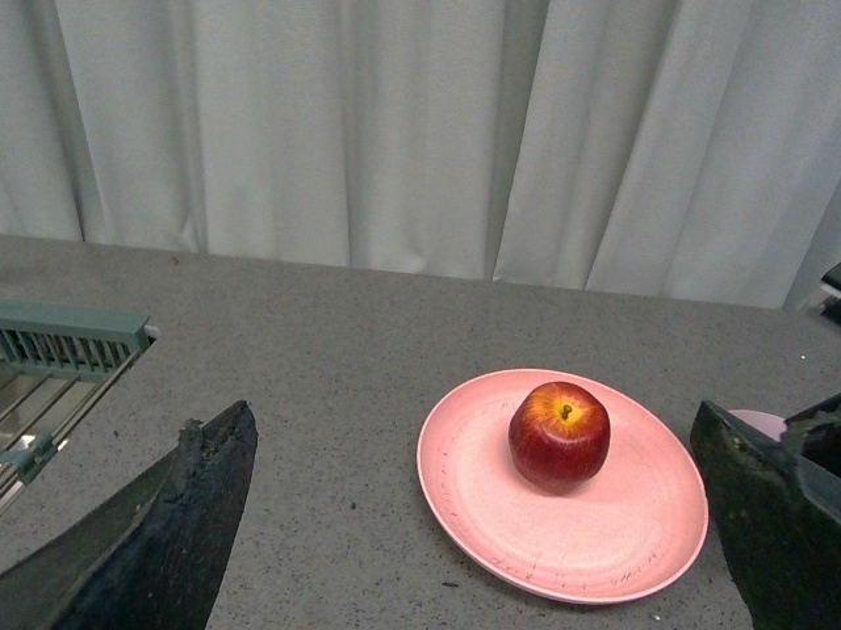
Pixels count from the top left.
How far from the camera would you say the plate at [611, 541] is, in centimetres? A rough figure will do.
It's 39 centimetres away.
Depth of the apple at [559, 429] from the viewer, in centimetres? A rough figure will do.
About 39 centimetres.
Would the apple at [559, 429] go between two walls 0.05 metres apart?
Nope
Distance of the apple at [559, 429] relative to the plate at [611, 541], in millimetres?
Best guess: 95 millimetres.
